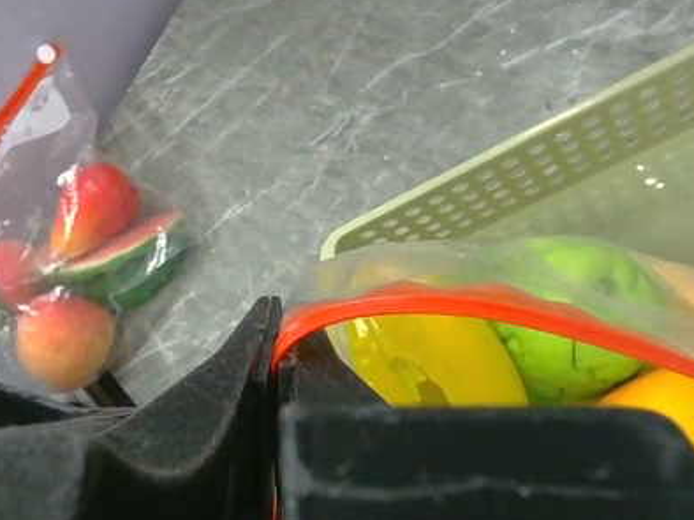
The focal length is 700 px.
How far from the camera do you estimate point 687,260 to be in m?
0.38

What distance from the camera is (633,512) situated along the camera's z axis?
1.26 inches

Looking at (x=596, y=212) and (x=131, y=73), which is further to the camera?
(x=131, y=73)

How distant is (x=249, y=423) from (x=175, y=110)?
54.5 cm

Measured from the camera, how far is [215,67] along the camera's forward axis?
0.58 m

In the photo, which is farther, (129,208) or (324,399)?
(129,208)

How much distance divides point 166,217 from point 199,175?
0.05m

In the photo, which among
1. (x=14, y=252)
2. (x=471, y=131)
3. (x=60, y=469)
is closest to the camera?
(x=60, y=469)

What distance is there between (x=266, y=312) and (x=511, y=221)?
1.020 feet

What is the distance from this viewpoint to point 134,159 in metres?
0.60

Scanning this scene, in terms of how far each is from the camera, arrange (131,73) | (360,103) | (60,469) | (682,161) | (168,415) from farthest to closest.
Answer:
(131,73)
(360,103)
(682,161)
(168,415)
(60,469)

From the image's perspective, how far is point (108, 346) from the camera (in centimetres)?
55.1

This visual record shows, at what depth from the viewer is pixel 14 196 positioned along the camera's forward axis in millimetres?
552

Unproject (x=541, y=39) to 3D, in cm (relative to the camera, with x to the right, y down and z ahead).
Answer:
(12.5, -14.3, 44.7)

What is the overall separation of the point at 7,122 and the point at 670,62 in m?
0.52

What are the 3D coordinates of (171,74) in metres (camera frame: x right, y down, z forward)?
(-0.156, -0.165, 0.602)

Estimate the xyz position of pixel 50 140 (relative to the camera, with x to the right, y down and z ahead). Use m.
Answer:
(-0.243, -0.098, 0.549)

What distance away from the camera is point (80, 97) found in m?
0.57

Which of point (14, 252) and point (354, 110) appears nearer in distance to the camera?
point (354, 110)

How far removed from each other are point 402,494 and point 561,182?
400 millimetres

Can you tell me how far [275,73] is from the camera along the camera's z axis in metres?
0.55

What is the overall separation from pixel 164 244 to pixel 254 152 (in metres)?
0.10

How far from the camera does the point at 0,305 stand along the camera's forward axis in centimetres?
53.5
